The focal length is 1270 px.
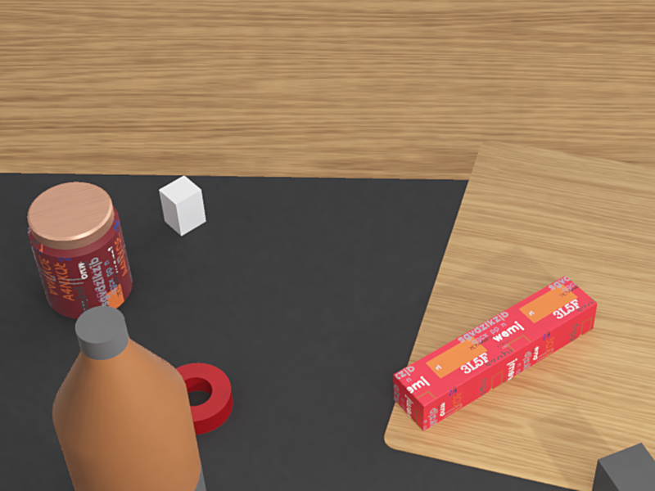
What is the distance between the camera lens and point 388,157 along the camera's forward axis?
8.410 ft

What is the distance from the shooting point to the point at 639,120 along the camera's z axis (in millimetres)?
2613

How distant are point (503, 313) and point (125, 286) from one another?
0.35 meters

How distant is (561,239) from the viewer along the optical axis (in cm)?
123.9

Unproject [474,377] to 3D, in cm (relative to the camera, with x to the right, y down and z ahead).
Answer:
(12.5, 11.3, 108.0)

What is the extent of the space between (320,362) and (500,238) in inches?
9.09

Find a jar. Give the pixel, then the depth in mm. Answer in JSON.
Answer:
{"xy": [79, 249], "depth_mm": 1126}

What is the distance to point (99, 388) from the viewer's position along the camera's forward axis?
78.1 cm

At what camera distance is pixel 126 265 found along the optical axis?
1.19 metres

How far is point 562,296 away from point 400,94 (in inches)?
63.34

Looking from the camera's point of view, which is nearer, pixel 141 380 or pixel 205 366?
pixel 141 380

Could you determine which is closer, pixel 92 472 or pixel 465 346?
pixel 92 472

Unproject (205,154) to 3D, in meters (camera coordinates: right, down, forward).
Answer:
(-0.248, -0.186, 2.592)

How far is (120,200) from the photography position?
1.30 meters

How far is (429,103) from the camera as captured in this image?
8.787 ft

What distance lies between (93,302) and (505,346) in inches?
14.88

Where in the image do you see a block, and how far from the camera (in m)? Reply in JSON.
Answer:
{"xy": [182, 205], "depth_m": 1.242}

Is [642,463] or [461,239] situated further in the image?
[461,239]

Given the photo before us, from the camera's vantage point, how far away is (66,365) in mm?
1153
